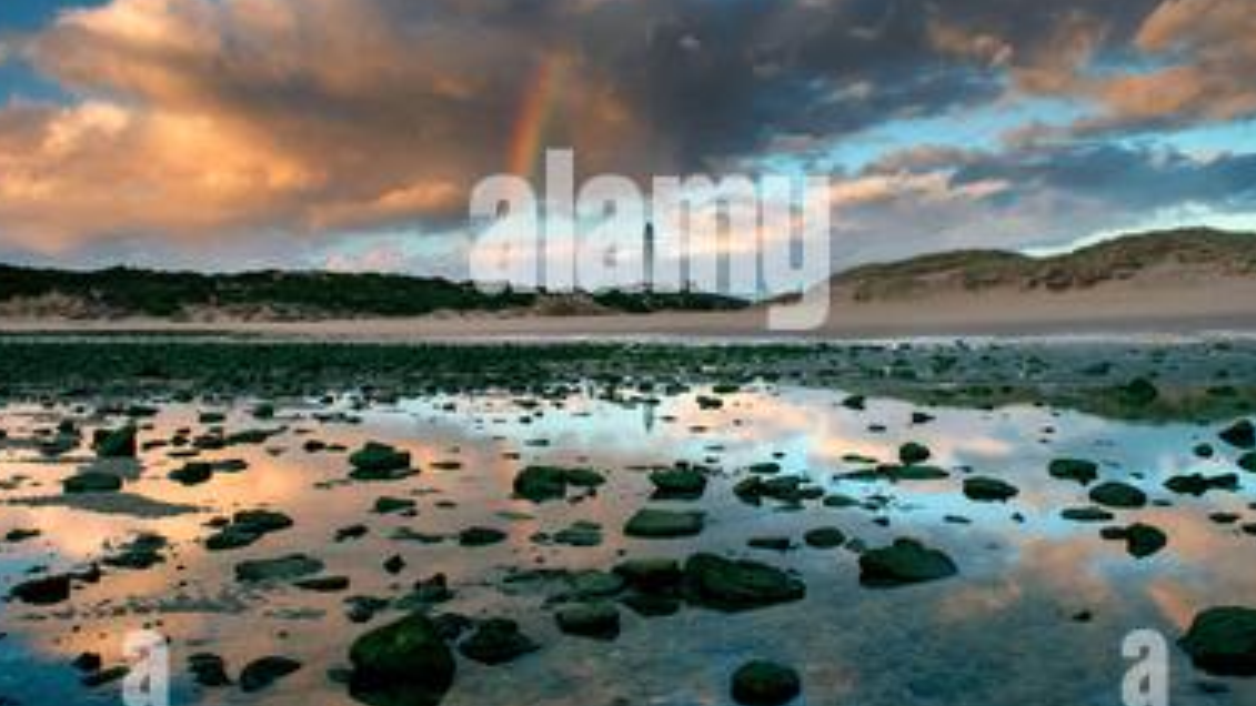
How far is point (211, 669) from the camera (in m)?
8.227
